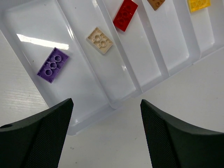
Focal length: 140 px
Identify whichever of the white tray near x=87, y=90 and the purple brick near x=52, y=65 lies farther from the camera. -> My answer is the white tray.
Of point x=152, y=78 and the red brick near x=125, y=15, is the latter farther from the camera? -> no
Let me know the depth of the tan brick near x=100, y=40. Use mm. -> 282 mm, roughly.
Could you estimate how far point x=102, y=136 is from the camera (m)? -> It's roughly 0.341 m from the lens.
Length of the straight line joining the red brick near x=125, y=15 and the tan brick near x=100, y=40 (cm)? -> I'd say 7.9 cm.
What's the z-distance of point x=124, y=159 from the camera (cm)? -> 36.9 cm from the camera.
